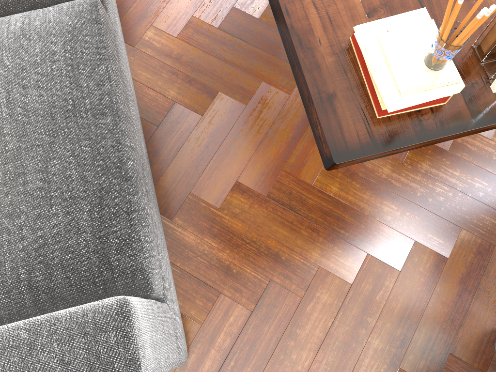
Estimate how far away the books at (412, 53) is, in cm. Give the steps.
Opposite edges: (405, 23), (431, 89)
Physical size ≈ 15.1 cm
Size in the image = √((431 − 405)² + (89 − 23)²) = 71 px
Focal length ≈ 430 px
Depth = focal length × physical size ÷ size in the image = 430 × 15.1 ÷ 71 = 91.5 cm
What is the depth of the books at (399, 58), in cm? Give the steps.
Opposite edges: (392, 16), (424, 103)
Physical size ≈ 20.2 cm
Size in the image = √((424 − 392)² + (103 − 16)²) = 93 px
Depth = focal length × physical size ÷ size in the image = 430 × 20.2 ÷ 93 = 93.4 cm
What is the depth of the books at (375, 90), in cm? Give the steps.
Opposite edges: (350, 37), (448, 101)
Physical size ≈ 26.3 cm
Size in the image = √((448 − 350)² + (101 − 37)²) = 117 px
Depth = focal length × physical size ÷ size in the image = 430 × 26.3 ÷ 117 = 96.7 cm
